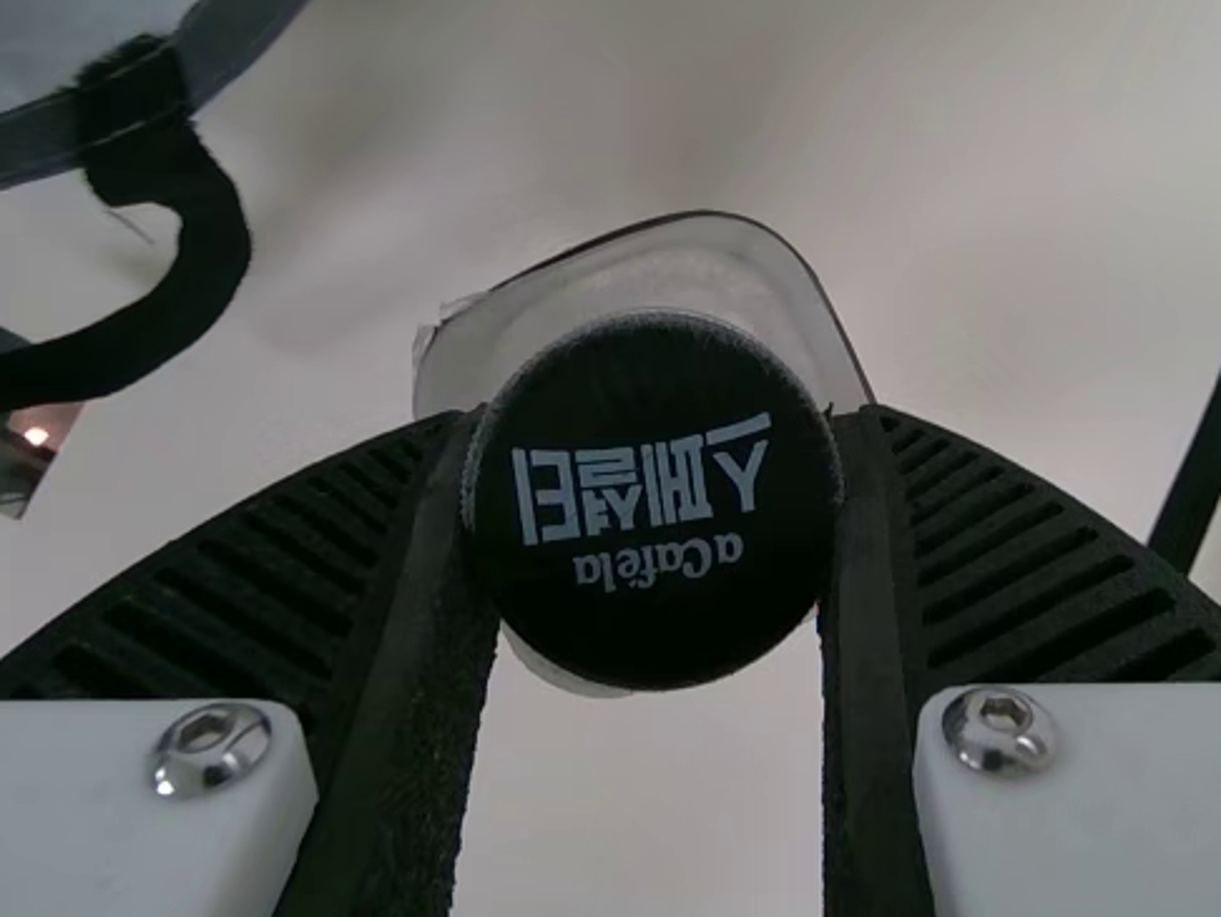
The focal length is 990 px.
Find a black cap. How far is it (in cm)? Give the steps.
Position in the image: (651, 471)
Endpoints: (491, 589), (818, 413)
Size in pixels = sqrt((818 - 491)^2 + (589 - 413)^2) = 371 px
Physical size: about 3.6 cm
Depth = focal length * physical size / size in pixels = 990 * 3.6 / 371 = 9.6 cm
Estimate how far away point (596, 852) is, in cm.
35.2
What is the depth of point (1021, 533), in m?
0.09
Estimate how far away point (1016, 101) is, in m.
0.39
